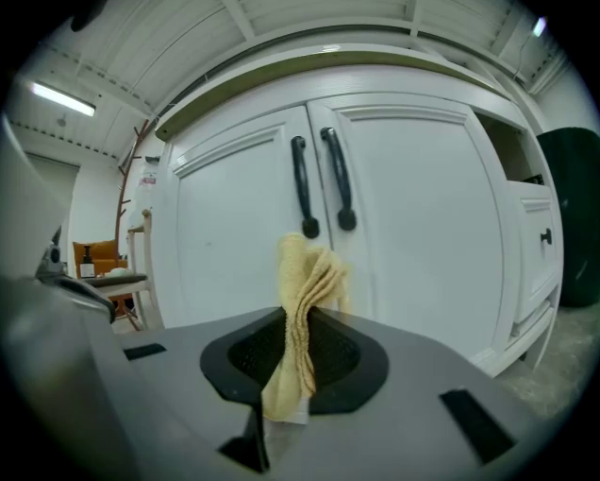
Could you estimate how far the yellow cloth seen at (311, 272) is from the camera in cm? 10.1
what is distance of the spot at (424, 296) to the camera
Report lengths in cm. 11.9
Between the spot at (338, 326) and the spot at (214, 249), which is further from where the shot was taken? spot at (214, 249)
How much larger is the depth of the spot at (268, 111) than that of the spot at (301, 305) in cm? 6.9
Depth to the spot at (257, 235), please. Report lengths in cm. 16.5
